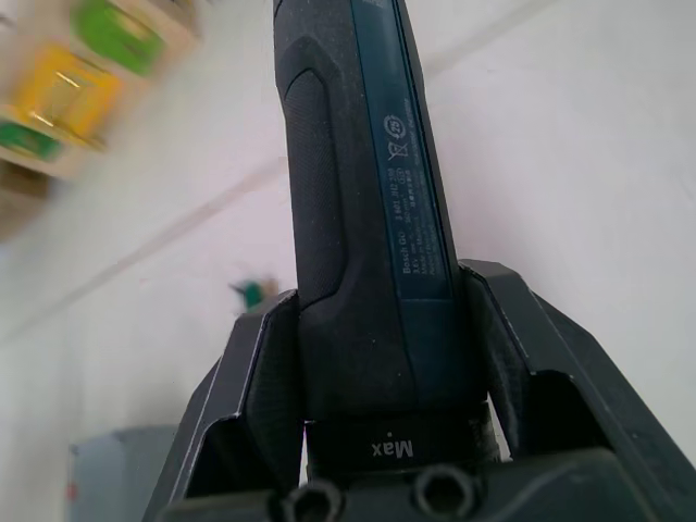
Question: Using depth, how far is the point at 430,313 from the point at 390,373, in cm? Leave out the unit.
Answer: 1.3

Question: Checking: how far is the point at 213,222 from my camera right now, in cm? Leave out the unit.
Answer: 30.6

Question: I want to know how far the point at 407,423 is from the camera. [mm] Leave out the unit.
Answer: 72

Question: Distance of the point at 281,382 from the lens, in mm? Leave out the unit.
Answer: 76

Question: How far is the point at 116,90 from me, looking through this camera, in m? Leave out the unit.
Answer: 0.409

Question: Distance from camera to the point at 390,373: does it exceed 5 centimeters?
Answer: yes

